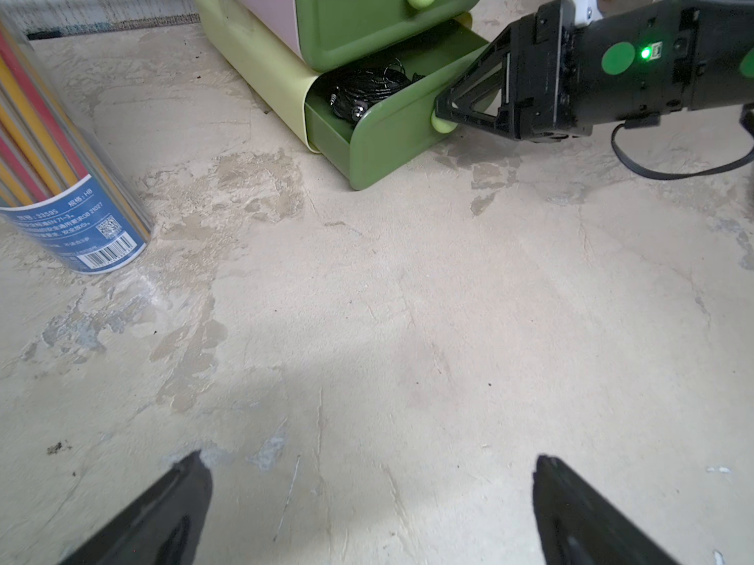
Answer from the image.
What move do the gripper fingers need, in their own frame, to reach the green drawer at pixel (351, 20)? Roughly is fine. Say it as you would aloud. Fifteen millimetres left, then one hundred thirty millimetres up, then two hundred thirteen millimetres forward
